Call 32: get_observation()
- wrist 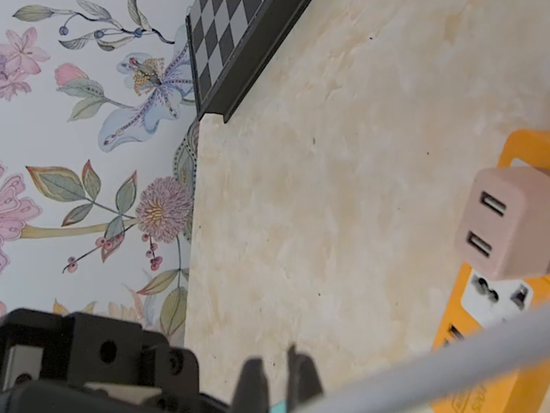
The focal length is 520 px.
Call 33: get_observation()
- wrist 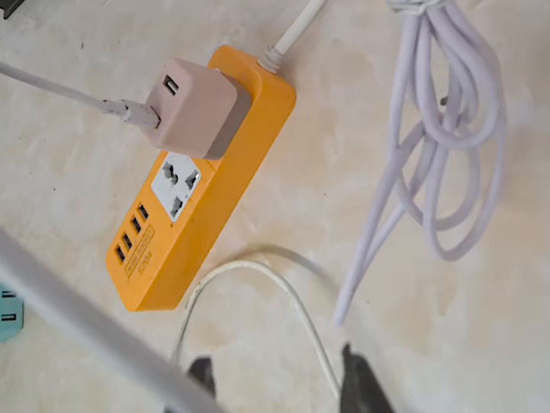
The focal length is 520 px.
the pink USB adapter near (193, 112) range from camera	10.0 in
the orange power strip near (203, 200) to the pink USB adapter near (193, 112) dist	2.4 in
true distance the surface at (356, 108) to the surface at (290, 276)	3.6 in
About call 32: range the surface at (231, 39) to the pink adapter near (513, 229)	16.3 in
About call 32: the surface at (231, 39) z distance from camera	21.9 in
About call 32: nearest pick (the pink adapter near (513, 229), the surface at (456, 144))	The pink adapter near (513, 229)
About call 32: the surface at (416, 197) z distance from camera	14.3 in
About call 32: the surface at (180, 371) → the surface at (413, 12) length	11.2 in
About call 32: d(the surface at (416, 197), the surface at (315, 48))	7.1 in
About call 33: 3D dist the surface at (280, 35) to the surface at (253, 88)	2.0 in
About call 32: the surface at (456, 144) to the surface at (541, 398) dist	5.3 in
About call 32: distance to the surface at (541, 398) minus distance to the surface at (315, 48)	-7.1 in
